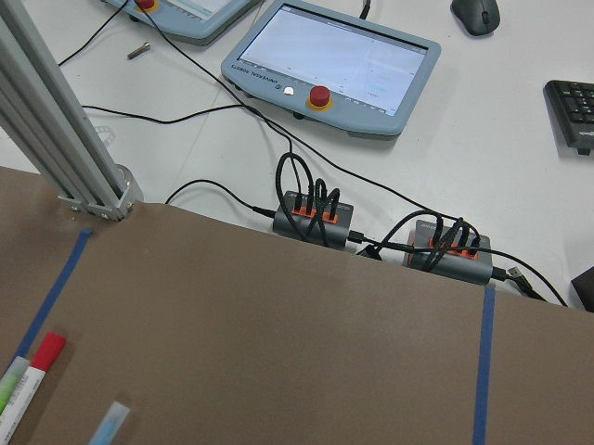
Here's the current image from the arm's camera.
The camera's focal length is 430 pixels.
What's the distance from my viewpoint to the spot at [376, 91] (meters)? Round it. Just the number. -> 0.64
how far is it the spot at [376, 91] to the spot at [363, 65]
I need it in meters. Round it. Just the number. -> 0.06
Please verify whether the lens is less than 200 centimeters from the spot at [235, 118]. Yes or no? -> yes
